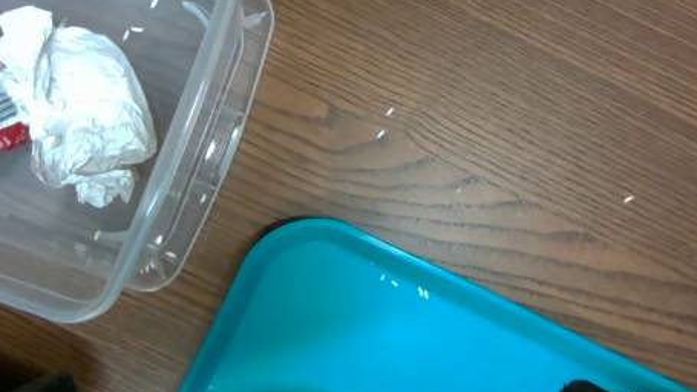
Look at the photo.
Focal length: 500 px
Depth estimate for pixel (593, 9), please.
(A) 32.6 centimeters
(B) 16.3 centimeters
A
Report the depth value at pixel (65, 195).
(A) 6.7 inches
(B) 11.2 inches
B
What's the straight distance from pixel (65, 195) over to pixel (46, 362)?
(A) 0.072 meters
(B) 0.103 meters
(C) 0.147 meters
B
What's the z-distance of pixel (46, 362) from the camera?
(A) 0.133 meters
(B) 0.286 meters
B
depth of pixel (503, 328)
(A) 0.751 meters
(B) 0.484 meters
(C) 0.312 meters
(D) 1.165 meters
C
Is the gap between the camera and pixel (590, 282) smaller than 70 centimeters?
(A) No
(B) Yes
B
